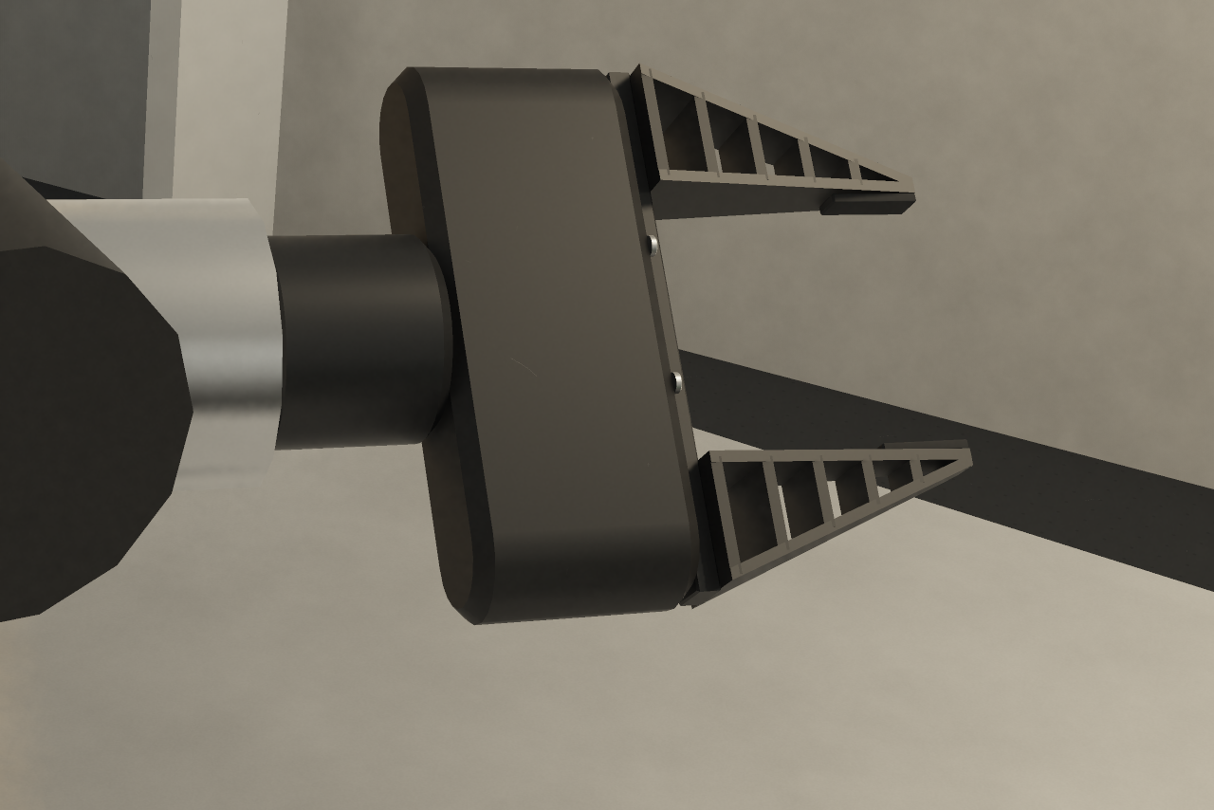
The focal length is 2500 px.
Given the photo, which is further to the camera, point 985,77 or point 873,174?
point 985,77

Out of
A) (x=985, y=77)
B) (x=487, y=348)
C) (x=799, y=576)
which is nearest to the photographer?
(x=487, y=348)

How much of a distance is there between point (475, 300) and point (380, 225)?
2261 millimetres

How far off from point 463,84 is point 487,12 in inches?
83.22

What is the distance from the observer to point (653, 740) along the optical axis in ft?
2.69

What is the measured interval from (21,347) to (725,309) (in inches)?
87.04

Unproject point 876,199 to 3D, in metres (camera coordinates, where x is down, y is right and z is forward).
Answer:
(-0.051, 0.067, 0.618)

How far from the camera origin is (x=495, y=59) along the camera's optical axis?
2.68 m

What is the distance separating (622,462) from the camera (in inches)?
21.89

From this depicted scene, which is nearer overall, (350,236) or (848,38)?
(350,236)

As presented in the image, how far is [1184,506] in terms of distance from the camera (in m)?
2.51

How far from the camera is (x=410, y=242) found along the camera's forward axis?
556 millimetres

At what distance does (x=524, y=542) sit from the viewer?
1.778 ft

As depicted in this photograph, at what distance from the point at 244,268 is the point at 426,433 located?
6.0 centimetres

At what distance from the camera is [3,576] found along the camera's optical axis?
507mm

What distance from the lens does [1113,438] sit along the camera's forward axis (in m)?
2.57

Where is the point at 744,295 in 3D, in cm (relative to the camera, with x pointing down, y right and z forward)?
(-11.7, 14.7, 266.8)

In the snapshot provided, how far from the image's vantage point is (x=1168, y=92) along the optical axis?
95.54 inches

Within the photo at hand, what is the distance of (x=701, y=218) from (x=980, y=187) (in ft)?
1.00

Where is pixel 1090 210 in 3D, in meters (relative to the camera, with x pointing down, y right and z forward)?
(-0.195, 0.482, 2.497)

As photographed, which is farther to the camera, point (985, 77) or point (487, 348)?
point (985, 77)

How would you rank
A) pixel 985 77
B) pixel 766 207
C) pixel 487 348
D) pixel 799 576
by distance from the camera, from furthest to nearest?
pixel 985 77
pixel 799 576
pixel 766 207
pixel 487 348

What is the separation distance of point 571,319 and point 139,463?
106 mm
